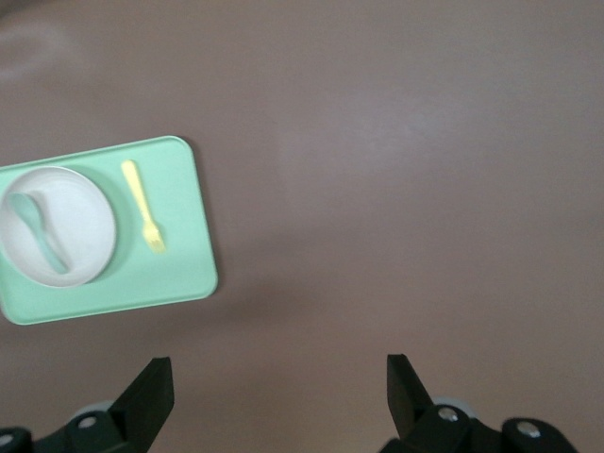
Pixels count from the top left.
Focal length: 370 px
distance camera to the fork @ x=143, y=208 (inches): 23.2
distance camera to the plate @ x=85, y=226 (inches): 23.6
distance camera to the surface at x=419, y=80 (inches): 21.3
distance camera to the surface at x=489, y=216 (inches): 22.0
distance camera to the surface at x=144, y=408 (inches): 4.8
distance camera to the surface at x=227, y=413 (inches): 24.8
